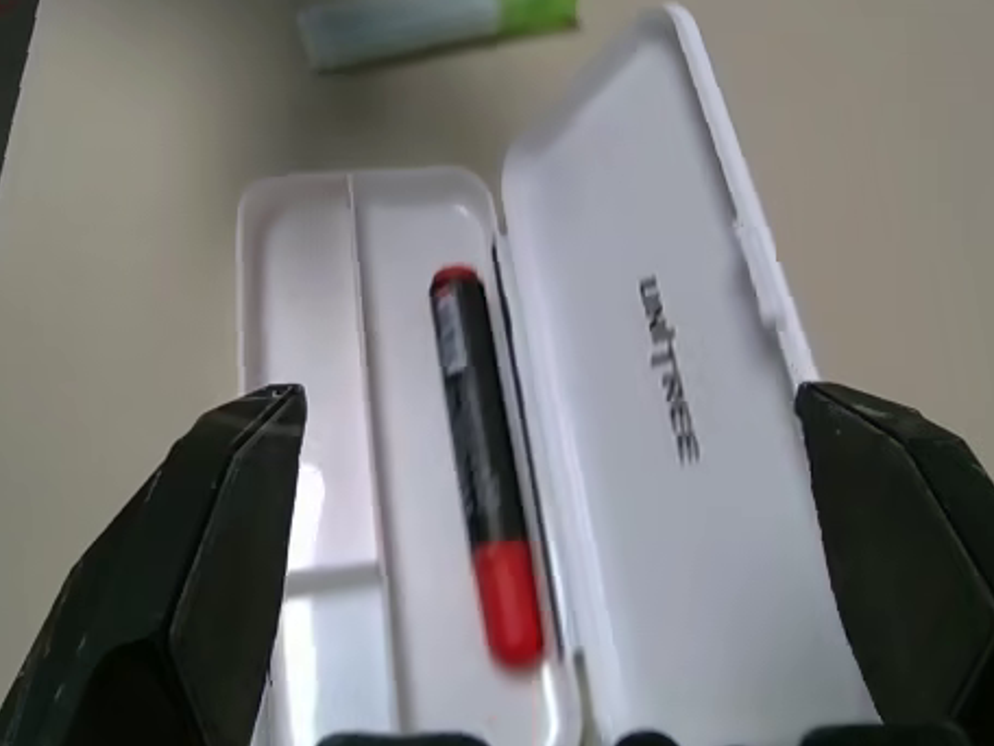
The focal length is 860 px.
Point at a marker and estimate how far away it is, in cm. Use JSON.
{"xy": [500, 542], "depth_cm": 24.0}
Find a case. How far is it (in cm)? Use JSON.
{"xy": [659, 356], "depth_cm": 23.2}
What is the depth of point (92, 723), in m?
0.069
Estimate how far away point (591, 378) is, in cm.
25.1
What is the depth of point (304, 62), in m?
0.329
